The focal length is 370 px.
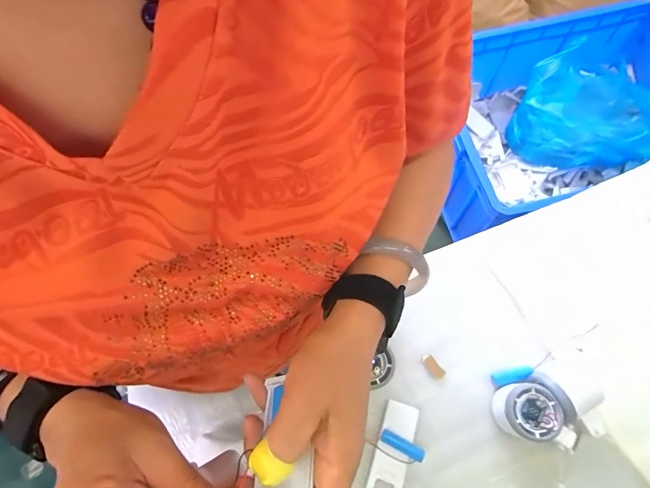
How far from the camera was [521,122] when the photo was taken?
31.07 inches

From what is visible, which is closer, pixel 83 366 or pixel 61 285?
pixel 61 285

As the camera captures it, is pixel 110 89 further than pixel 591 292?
No

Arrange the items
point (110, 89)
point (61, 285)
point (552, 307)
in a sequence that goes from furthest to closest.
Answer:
point (552, 307)
point (61, 285)
point (110, 89)

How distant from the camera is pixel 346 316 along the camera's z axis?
0.769 feet

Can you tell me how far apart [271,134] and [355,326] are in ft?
0.419

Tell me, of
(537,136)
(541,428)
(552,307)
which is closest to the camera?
(541,428)

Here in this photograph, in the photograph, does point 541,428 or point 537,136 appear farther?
point 537,136

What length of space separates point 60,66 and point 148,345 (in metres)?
0.154

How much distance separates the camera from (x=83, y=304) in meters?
0.176

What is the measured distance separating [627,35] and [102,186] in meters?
1.082

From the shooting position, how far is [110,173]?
149 millimetres

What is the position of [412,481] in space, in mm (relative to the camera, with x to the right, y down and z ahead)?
(100, 271, 420)

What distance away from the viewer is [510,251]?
1.732ft

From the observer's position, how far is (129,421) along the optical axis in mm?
217

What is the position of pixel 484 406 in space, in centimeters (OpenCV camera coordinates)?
(19.4, 19.7, 44.8)

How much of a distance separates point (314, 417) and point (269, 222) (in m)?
0.106

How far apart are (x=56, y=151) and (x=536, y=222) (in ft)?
1.991

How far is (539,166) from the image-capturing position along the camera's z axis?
776 millimetres

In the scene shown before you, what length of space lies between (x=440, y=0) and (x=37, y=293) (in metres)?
0.237

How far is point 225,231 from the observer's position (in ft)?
0.660

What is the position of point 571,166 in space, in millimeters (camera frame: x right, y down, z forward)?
(495, -156, 741)

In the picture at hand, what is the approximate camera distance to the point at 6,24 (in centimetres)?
12.0
